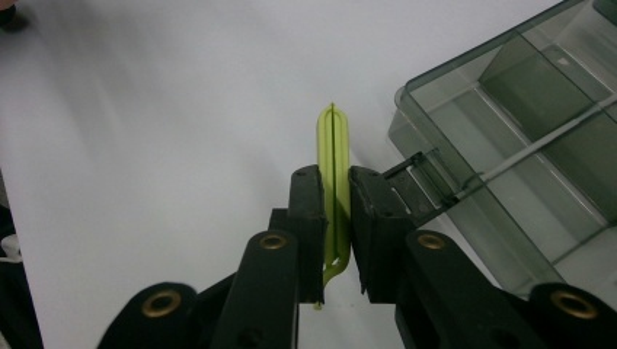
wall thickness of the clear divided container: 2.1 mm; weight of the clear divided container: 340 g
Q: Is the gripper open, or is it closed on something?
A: Closed on something
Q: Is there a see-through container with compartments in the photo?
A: Yes, there is a see-through container with compartments on the right.
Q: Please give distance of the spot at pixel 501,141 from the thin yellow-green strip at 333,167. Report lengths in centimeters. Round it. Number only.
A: 12
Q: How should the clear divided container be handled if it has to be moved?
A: Lift it by its outer walls and keep it level, without squeezing the thin plastic hard.
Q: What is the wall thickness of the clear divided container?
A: The wall thickness of the clear divided container is 2.1 mm.
